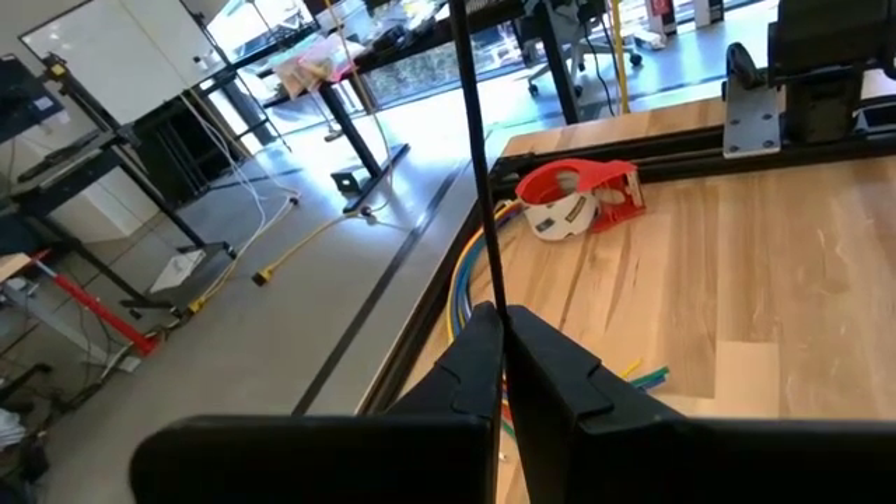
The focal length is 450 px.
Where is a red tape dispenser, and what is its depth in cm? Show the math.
Position in the image: (574, 199)
Edge pixels: (524, 207), (639, 182)
Apparent size = √((639 - 524)² + (207 - 182)²) = 118 px
Physical size ≈ 12.3 cm
Distance = focal length × physical size / apparent size = 450 × 12.3 / 118 = 46.9 cm
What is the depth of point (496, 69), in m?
3.50
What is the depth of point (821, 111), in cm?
42.0
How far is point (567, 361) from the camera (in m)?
0.07
